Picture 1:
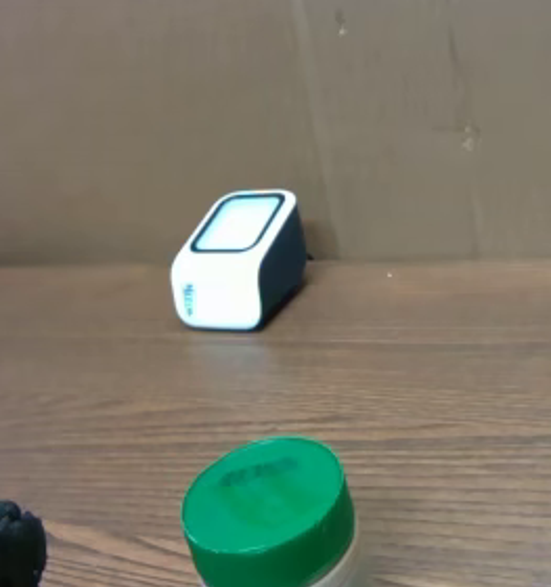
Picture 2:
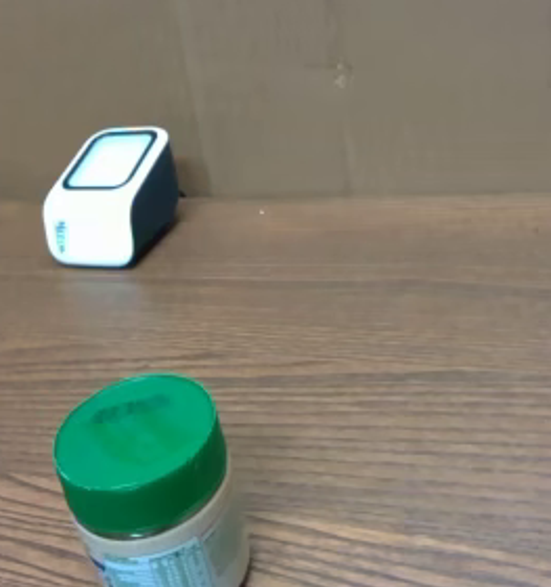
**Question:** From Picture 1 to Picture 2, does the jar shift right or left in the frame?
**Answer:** left

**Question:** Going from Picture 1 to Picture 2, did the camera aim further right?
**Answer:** yes

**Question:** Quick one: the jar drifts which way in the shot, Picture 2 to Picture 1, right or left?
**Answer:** right

